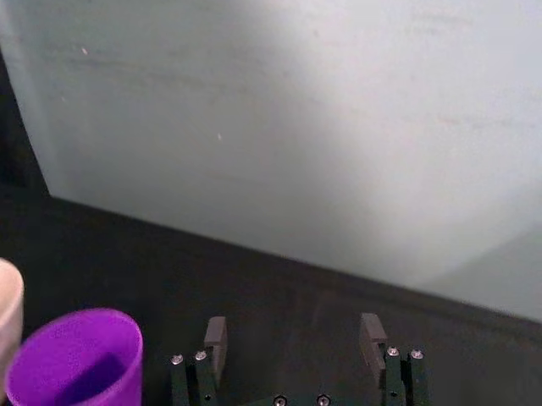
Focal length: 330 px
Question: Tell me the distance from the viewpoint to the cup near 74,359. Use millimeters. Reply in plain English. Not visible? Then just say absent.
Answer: Approximately 205mm.

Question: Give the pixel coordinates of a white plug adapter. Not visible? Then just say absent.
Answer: absent

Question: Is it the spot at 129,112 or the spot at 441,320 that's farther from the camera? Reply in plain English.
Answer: The spot at 129,112, I'd say.

